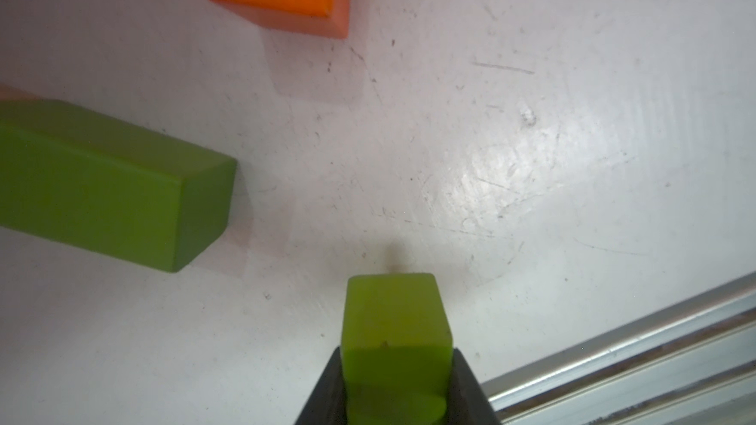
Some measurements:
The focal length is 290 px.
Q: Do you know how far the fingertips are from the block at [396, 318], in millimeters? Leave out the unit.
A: 24
